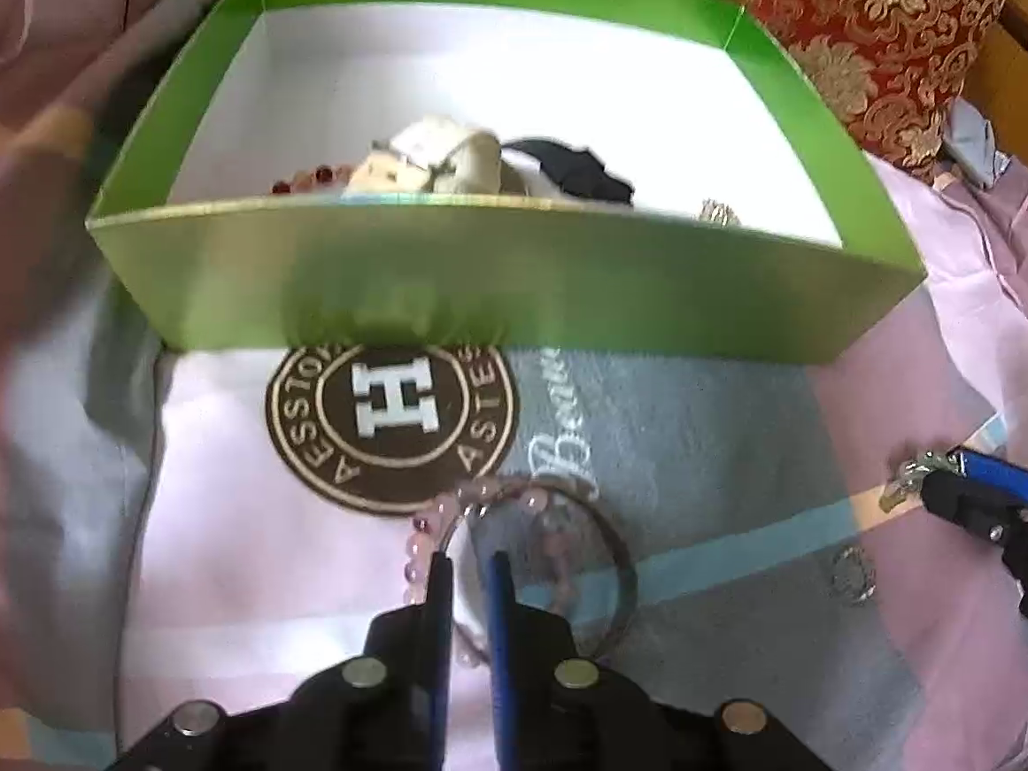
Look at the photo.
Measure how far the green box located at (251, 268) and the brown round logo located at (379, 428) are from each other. approximately 0.065m
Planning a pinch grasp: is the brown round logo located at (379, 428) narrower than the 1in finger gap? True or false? false
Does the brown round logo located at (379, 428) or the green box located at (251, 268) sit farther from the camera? the brown round logo
